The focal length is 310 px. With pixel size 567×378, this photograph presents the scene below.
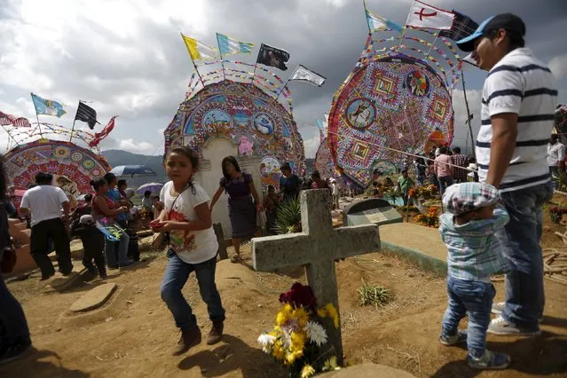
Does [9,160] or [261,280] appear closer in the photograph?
[261,280]

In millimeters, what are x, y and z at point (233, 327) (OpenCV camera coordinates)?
(-460, 1286, 2895)

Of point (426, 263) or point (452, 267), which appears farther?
point (426, 263)

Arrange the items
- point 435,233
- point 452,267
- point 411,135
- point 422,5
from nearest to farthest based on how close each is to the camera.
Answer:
point 452,267 → point 435,233 → point 422,5 → point 411,135

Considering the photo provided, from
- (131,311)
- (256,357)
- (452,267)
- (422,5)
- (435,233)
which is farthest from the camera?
(422,5)

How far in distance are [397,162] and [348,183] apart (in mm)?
2708

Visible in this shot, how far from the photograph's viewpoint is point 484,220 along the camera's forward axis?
1.74m

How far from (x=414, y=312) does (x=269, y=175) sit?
1336cm

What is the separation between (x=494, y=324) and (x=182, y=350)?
2286 mm

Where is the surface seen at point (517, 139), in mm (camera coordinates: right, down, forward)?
(1397, -294, 1864)

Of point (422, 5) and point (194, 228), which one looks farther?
point (422, 5)

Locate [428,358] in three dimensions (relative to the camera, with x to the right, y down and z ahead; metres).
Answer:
(0.91, 1.07, 1.97)

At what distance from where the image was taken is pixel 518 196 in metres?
1.89

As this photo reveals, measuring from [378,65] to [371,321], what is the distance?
39.2 feet

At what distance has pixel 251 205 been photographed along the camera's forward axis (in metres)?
5.26

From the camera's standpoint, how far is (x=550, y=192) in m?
1.95

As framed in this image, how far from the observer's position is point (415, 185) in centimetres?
1213

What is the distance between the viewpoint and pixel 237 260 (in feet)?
16.6

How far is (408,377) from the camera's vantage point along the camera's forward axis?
5.09ft

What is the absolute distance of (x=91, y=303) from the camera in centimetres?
400

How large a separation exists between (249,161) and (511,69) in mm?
6335

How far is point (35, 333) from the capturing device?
3475mm

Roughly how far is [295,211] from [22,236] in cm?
637
